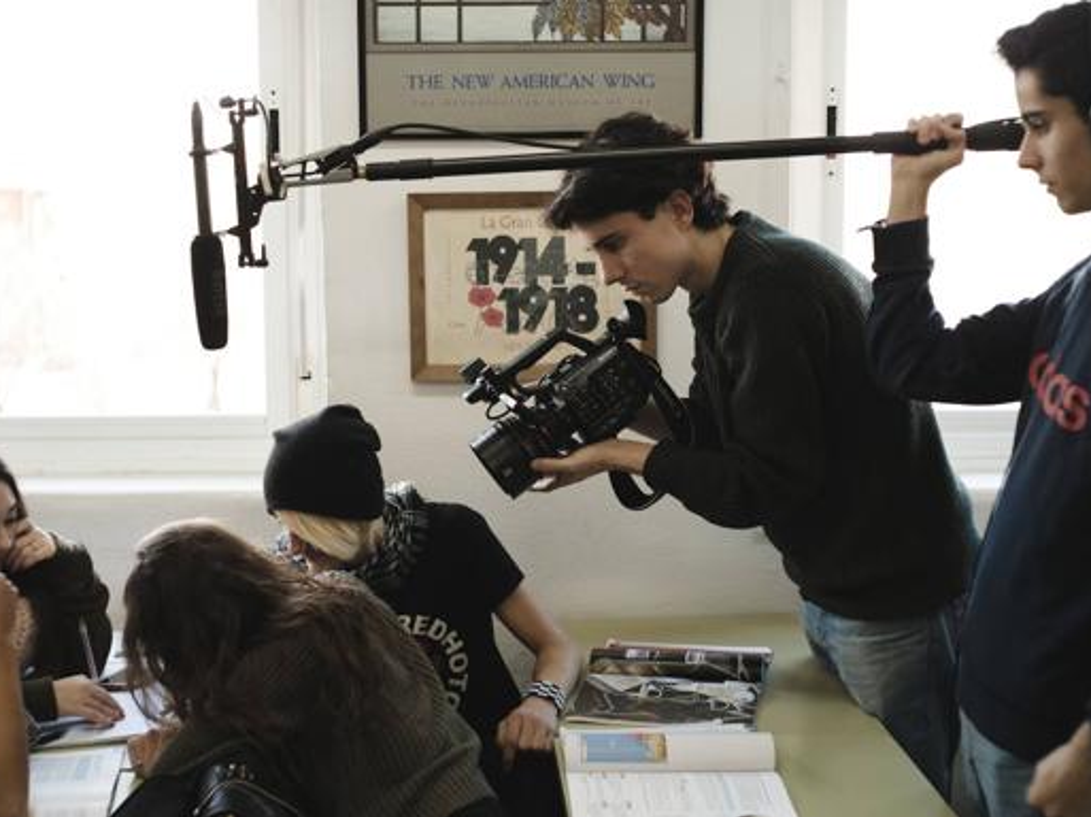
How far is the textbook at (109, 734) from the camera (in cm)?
192.8
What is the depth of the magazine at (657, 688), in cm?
209.0
